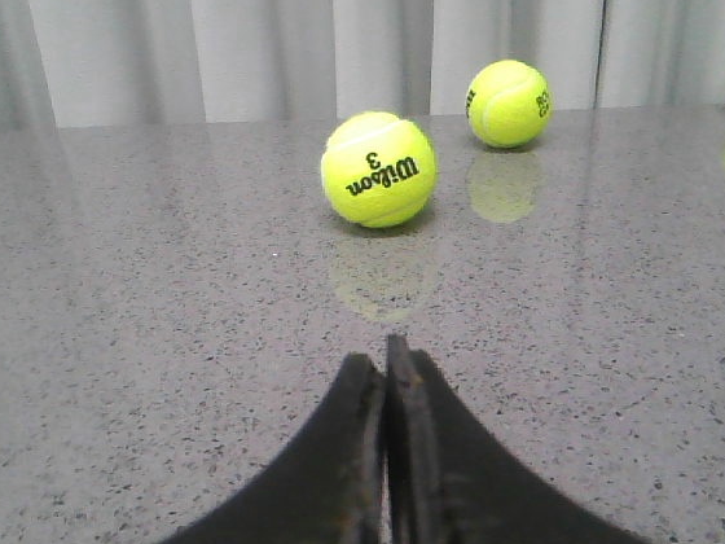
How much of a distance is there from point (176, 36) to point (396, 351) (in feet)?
2.011

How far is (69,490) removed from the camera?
0.217 metres

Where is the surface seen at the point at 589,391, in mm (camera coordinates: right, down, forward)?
(85, 45, 238)

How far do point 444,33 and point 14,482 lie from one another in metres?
0.531

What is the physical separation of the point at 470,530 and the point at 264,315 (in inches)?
9.91

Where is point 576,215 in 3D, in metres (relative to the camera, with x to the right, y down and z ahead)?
(0.133, -0.035, 0.389)

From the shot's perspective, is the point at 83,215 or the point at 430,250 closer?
the point at 430,250

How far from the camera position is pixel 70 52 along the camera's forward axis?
0.649 m

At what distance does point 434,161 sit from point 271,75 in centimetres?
33.5

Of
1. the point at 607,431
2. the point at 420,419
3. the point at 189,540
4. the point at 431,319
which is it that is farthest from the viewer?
the point at 431,319

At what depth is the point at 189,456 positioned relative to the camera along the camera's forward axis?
226 millimetres

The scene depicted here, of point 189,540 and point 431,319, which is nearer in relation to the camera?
point 189,540

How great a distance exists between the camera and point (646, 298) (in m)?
0.293

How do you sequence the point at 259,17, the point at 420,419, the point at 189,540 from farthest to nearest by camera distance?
the point at 259,17, the point at 420,419, the point at 189,540

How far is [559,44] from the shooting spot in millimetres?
613

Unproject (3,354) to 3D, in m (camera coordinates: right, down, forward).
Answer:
(-0.163, 0.037, 0.297)

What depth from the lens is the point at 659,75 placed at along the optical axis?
622mm

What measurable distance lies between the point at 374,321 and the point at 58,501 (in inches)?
5.59

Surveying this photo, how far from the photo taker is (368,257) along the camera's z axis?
359 millimetres

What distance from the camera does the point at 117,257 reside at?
1.274ft

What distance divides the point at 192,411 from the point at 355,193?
0.163m

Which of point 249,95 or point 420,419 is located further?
point 249,95

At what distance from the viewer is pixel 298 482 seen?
7.7 cm
